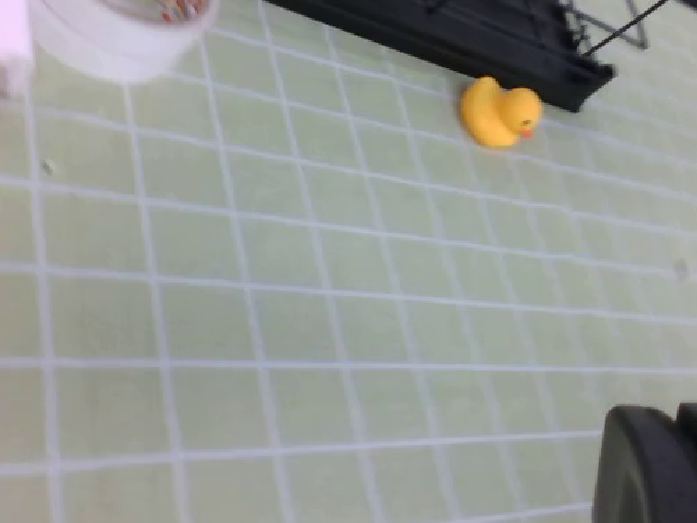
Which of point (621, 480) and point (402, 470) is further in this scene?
point (402, 470)

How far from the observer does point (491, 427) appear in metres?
0.448

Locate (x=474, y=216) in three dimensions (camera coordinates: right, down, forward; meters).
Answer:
(0.080, -0.028, 0.532)

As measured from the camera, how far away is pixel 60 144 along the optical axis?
0.365 m

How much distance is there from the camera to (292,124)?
467 mm

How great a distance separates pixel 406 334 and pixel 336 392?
6.5cm

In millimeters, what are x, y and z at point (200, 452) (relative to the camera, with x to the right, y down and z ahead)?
(-59, 76, 335)

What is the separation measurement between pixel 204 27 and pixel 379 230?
0.471ft

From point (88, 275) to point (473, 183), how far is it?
0.285 m

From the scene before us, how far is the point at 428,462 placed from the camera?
1.340 feet

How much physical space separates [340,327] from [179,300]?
8.8 cm

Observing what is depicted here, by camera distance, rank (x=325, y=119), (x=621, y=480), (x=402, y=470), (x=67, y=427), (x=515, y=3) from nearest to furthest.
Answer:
1. (x=621, y=480)
2. (x=67, y=427)
3. (x=402, y=470)
4. (x=325, y=119)
5. (x=515, y=3)

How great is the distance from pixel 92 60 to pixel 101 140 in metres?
0.040

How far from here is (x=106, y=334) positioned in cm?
33.5

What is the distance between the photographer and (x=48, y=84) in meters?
0.378

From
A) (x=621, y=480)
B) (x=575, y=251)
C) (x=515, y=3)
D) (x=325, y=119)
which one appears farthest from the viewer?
(x=515, y=3)

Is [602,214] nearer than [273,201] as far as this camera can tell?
No

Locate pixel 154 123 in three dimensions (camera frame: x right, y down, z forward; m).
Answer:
(-0.094, -0.067, 0.404)

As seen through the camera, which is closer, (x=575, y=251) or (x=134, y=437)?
(x=134, y=437)

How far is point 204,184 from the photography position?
0.405m

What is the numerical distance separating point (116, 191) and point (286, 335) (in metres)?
0.100

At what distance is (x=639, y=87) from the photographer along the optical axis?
79.9 centimetres

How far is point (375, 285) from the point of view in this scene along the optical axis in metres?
0.446
